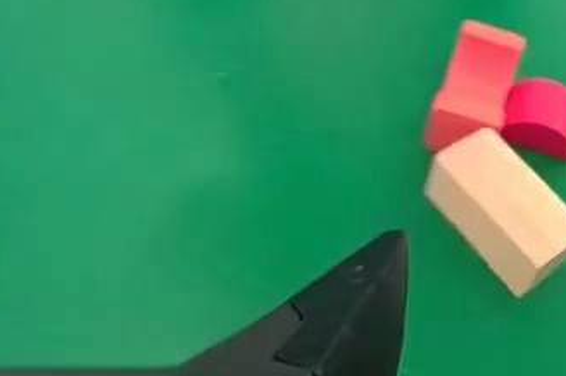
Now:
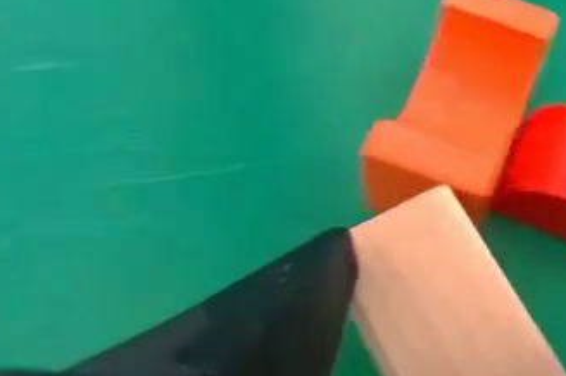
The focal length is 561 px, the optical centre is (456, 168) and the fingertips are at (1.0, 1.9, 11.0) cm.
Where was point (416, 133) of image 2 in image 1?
[457, 97]
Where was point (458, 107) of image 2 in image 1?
[476, 84]
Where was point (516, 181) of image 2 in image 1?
[513, 118]
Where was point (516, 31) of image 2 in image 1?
[504, 47]
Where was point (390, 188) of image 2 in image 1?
[447, 124]
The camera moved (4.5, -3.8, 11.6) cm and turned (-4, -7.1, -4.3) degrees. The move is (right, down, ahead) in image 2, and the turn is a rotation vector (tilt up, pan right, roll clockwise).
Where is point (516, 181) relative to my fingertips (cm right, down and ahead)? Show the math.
Same point in image 1: (513, 118)
Lens distortion: small
Corrected for the turn = (513, 118) rotated by (4, 7.1, 4.3) degrees = (591, 84)
Disparity in y = 84 - 181 = -97 px
Pixels from centre = 84 - 168 = -84 px
Depth = (focal length * move down - pixels from centre * move ahead) / disparity = (561 * (-3.8) - (-84) * 11.6) / (-97) = (-2131.8 - (-974.4)) / (-97) = -1157.4 / (-97) = 11.9 cm
Right of the camera = (x - centre x) * depth / focal length = (516 - 456) * 11.9 / 561 = 1.3 cm
Down from the camera = (y - centre y) * depth / focal length = (181 - 168) * 11.9 / 561 = 0.3 cm
Offset = (right, down, depth) - fingertips = (1.3, 0.3, 11.9) - (1.0, 1.9, 11.0) = (0.3, -1.6, 0.9) cm
Would the fingertips close on that exact spot? no
